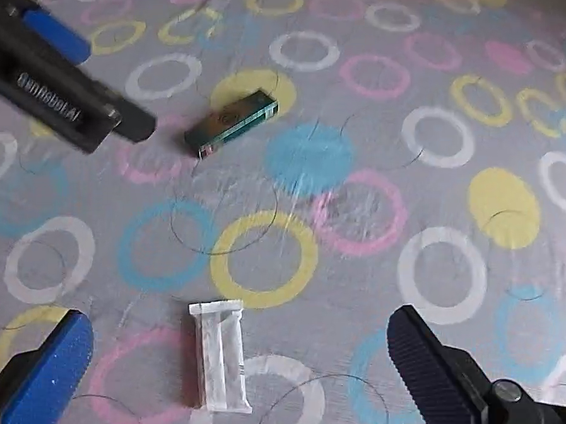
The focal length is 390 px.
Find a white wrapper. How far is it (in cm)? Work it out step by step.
Pixel: (217, 322)
Edge pixels: (198, 360), (242, 356)
Span in pixels = √((242 - 198)² + (360 - 356)²) = 44 px
Real span ≈ 3.8 cm
Distance = focal length × real span / span in pixels = 390 × 3.8 / 44 = 33.7 cm
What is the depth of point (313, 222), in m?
0.400
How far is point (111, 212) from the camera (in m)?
0.413
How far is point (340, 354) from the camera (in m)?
0.328
